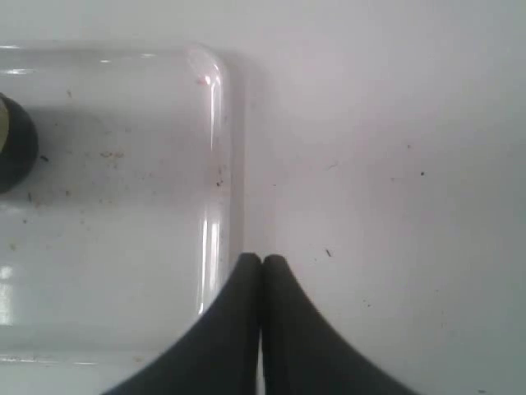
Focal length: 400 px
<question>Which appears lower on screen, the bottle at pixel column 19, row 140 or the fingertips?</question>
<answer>the fingertips</answer>
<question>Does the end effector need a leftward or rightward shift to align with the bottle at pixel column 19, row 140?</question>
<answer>left</answer>
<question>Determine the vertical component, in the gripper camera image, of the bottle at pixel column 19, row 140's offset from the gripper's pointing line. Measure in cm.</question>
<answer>up: 1.2 cm</answer>
